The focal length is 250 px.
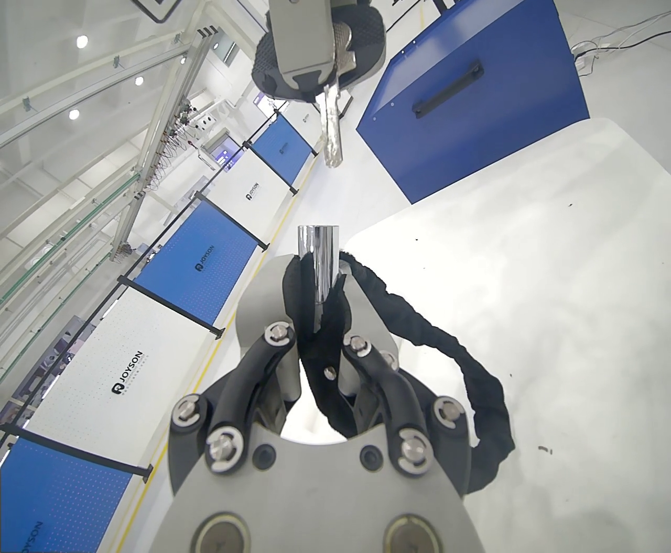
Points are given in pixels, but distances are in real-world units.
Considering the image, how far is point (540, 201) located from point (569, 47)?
0.294 meters

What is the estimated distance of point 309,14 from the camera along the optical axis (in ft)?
0.270

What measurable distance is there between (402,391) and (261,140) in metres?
4.992

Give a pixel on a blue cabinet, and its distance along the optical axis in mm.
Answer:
(472,89), 470 mm

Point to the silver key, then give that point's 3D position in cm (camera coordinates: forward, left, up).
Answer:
(331,131), at (10.3, -0.4, 6.3)

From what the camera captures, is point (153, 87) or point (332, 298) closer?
point (332, 298)

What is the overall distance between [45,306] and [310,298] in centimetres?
595.5

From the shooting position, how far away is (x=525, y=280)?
0.329 meters

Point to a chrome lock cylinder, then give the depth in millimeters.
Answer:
(318, 251), 113 millimeters

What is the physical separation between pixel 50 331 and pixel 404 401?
19.030ft

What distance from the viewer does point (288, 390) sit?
8.6 cm

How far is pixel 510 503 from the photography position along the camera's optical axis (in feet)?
0.691

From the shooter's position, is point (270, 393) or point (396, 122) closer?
point (270, 393)

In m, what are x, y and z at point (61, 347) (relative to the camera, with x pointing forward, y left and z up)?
(3.641, 4.064, -1.029)

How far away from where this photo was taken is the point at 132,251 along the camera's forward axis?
4.829 meters

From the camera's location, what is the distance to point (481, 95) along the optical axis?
47.2 centimetres

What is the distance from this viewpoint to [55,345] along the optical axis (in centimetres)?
365.0

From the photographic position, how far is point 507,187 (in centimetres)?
44.3

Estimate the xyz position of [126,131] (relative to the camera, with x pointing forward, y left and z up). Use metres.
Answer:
(4.349, 3.577, 2.762)

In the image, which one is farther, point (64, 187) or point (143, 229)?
point (143, 229)
